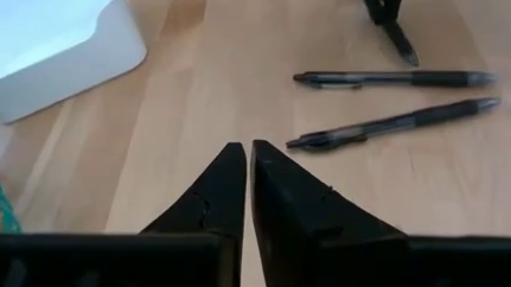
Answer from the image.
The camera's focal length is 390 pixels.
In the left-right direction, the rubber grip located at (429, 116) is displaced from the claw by 140 millimeters to the right.
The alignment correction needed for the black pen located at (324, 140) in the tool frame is 72 millimeters to the right and 67 millimeters down.
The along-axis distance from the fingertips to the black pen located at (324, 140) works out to 149 millimeters.
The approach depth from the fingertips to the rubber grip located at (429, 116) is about 142 millimeters.
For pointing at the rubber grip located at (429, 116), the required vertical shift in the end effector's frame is down.
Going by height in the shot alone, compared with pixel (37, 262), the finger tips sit higher.
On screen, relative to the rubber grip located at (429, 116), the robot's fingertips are lower.
